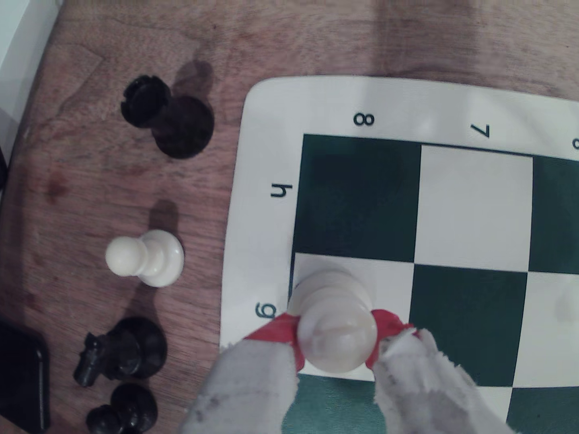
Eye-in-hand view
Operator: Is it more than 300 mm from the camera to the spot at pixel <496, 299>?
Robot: no
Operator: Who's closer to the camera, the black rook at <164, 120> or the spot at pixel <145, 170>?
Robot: the black rook at <164, 120>
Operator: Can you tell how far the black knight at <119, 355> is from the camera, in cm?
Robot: roughly 14.0 cm
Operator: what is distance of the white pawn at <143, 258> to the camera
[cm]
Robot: roughly 14.2 cm
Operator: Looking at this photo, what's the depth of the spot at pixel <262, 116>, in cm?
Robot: roughly 16.2 cm
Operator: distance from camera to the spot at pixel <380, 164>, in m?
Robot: roughly 0.153 m
